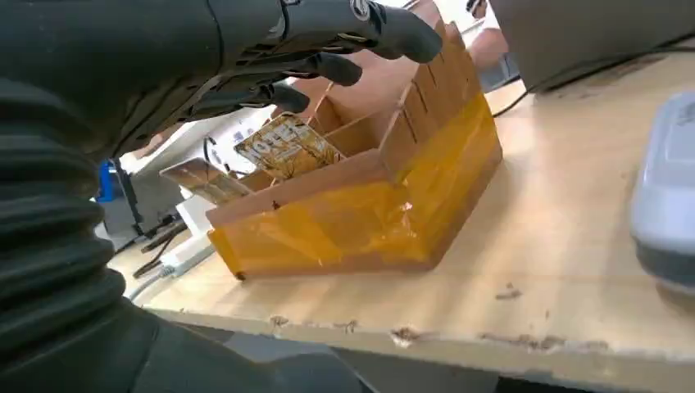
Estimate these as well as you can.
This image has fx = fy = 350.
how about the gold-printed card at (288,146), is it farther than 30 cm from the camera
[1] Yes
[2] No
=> 2
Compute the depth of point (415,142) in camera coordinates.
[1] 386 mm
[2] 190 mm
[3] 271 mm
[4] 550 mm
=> 2
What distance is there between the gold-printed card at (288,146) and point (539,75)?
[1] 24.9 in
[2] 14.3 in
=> 2
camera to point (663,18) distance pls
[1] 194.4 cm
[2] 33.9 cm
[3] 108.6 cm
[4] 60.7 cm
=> 2
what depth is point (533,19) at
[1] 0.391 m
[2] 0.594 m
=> 1
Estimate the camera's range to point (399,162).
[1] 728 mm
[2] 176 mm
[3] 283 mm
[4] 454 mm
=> 2
